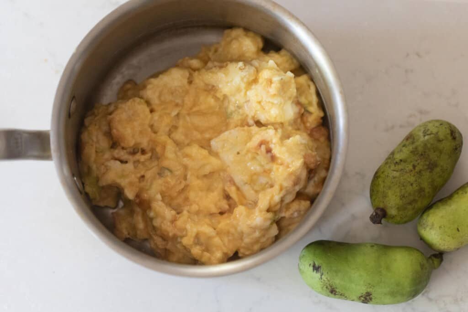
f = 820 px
Operator: Does a 8.3 centimeters opening suffice to grasp the mashed fruit pulp across its width? Answer in JSON.
Robot: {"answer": false}
